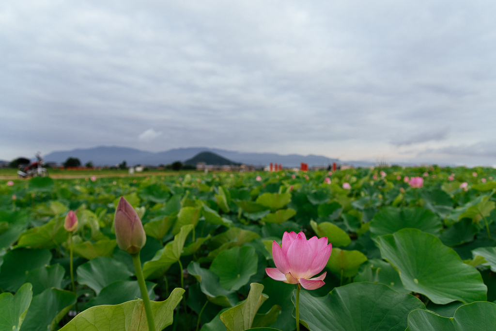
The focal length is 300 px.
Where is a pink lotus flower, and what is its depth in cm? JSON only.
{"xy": [300, 260], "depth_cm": 76.4}
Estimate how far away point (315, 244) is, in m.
0.778
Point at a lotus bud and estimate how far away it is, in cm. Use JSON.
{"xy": [128, 228], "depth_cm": 69.6}
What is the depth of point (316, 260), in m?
0.765
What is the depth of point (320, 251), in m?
0.767
